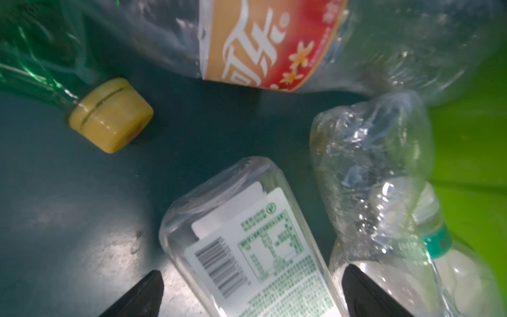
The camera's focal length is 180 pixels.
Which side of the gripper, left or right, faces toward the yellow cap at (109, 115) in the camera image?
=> Left
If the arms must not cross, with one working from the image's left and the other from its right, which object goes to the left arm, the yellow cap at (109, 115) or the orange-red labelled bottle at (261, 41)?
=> The yellow cap
